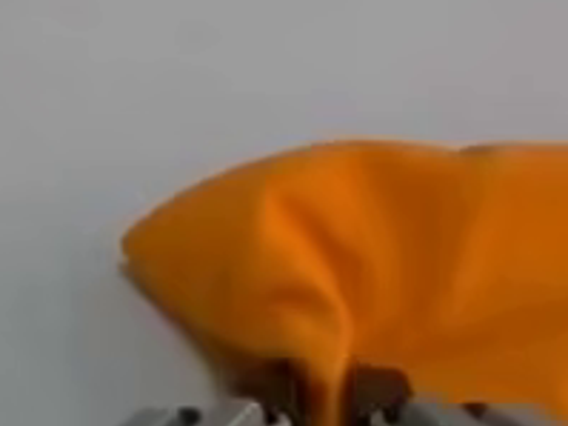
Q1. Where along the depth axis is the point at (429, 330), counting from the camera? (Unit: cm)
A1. It's roughly 26.5 centimeters from the lens.

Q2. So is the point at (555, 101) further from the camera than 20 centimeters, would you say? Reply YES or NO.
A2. YES.

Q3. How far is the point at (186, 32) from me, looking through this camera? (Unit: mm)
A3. Roughly 333 millimeters.

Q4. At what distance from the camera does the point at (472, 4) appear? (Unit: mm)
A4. The camera is 425 millimeters from the point at (472, 4).

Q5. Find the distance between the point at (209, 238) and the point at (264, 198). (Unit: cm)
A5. ~1.9 centimeters

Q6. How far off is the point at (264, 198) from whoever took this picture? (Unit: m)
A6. 0.252 meters or so.

